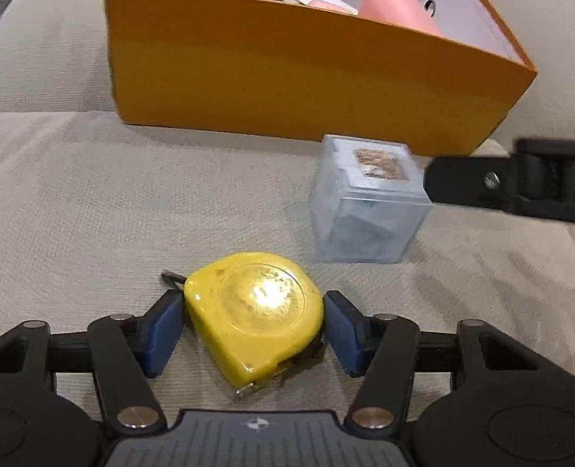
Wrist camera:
Of the beige sofa cushion seen at column 13, row 212 and the tape measure seen at column 253, row 311, the one in front from the camera's view is the tape measure.
The point at column 483, row 302 appears at a camera distance of 0.206m.
Looking through the camera, the point at column 314, row 143 is about 0.280m away.
